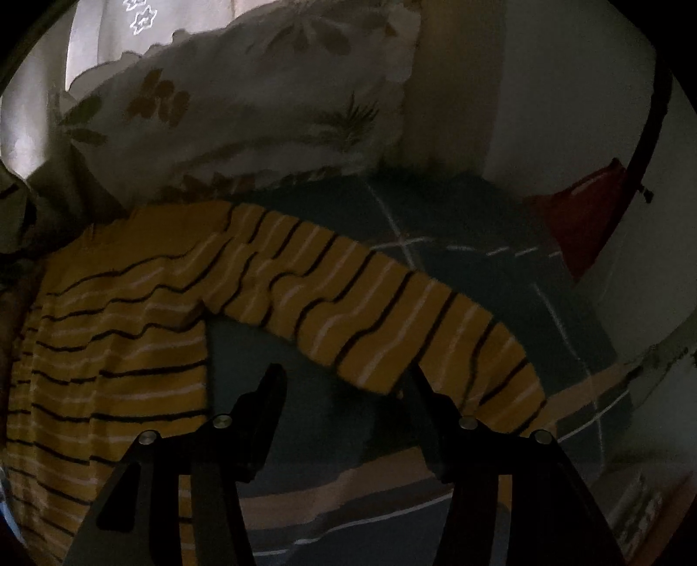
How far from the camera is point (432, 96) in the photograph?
23.6 cm

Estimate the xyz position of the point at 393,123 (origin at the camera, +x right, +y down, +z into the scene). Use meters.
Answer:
(0.053, -0.197, 0.258)

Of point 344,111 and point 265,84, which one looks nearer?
point 265,84

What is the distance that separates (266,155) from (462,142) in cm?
26.7

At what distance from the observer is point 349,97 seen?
21.0cm

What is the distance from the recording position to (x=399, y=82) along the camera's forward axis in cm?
20.6

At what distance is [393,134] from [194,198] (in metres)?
0.246

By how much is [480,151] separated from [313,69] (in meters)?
0.278

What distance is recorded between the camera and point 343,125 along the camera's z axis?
24.1 centimetres

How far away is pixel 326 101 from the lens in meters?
0.208

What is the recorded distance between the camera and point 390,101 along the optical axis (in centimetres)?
22.6

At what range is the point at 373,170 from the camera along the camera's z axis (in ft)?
1.030

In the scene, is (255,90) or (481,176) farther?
(481,176)

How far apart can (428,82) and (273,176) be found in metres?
0.209

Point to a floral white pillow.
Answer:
(244, 100)

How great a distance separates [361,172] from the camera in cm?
30.9

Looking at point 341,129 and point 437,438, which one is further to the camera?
point 341,129

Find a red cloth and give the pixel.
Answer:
[580, 222]

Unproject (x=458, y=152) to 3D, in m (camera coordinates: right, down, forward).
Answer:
(0.162, -0.209, 0.324)

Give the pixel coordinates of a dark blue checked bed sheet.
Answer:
(458,244)
